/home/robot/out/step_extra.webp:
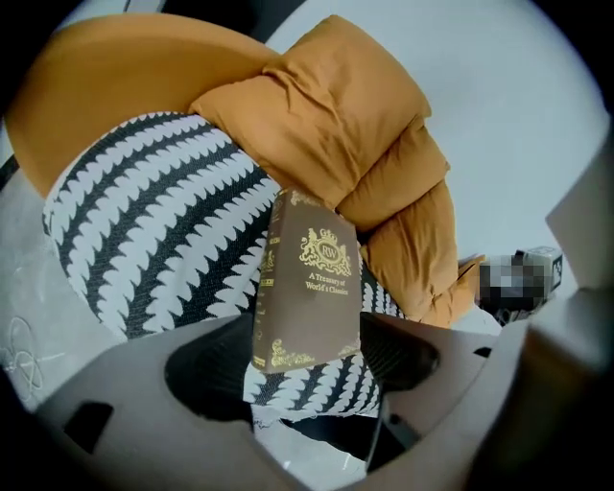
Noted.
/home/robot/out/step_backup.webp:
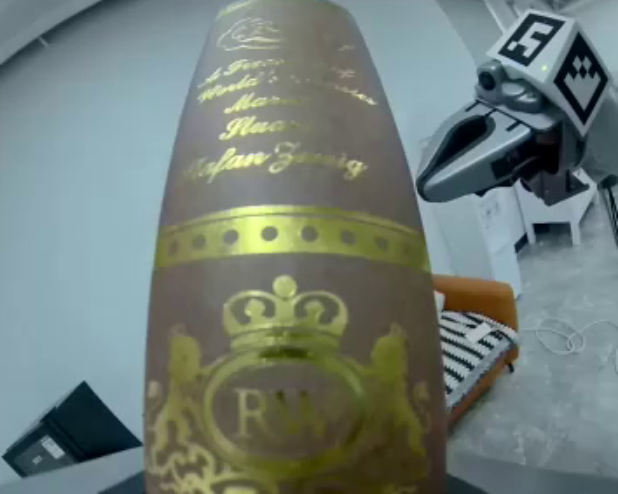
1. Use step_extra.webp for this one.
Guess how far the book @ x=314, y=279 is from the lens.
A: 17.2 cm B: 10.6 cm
A
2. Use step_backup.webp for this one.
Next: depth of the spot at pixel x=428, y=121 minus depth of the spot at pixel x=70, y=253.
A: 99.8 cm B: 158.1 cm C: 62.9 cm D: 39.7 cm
C
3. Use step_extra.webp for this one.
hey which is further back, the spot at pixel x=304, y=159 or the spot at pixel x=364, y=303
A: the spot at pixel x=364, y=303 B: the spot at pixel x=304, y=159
A
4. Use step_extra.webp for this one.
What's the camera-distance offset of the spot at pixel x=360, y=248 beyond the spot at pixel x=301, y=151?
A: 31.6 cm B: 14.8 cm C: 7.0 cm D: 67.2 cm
B
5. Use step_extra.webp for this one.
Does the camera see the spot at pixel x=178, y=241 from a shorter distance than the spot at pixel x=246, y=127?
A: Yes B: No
A
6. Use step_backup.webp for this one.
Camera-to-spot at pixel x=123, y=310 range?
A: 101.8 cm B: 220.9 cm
A
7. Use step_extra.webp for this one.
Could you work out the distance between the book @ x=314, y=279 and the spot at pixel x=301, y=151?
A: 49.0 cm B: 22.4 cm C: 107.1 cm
B
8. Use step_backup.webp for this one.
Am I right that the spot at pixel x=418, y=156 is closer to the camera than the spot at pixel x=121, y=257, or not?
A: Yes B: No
B
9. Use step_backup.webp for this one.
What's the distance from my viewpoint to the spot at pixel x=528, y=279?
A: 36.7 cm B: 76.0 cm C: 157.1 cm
C
